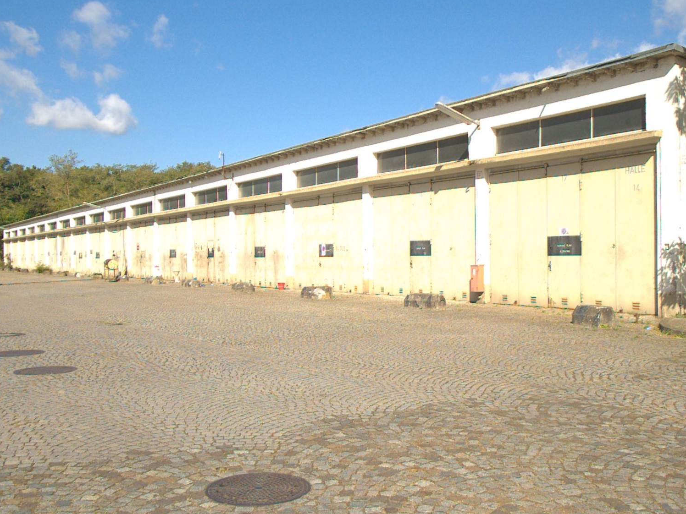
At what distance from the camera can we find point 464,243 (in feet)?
72.9

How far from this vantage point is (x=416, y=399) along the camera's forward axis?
26.6ft

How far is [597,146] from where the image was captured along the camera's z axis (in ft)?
58.4

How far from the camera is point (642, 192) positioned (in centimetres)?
1692

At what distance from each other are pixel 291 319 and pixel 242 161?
1786cm

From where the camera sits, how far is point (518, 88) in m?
19.5

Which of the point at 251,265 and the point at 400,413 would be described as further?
the point at 251,265

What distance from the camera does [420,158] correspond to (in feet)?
79.3

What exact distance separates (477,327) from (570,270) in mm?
4777

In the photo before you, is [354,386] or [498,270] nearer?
[354,386]

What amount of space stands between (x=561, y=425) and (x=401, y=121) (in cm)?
1816

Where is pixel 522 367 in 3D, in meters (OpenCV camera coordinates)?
(2.52, 1.48, 10.34)

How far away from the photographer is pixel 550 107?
19.0 meters

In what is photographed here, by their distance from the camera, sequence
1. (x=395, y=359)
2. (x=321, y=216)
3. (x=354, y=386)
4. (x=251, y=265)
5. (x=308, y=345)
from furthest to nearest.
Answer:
(x=251, y=265), (x=321, y=216), (x=308, y=345), (x=395, y=359), (x=354, y=386)

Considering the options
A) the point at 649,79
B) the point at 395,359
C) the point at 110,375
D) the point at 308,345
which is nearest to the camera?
the point at 110,375

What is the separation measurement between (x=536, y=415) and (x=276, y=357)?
17.9 ft

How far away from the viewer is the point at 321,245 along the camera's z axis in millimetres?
29355

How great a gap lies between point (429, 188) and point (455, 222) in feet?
5.26

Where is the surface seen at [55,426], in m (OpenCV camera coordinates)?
(-2.70, 1.52, 6.99)

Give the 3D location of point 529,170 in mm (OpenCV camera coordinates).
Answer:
(5015, -2231, 19862)

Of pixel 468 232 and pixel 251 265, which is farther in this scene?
pixel 251 265

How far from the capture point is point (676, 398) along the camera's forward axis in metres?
8.03

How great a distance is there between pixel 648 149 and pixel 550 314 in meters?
4.26
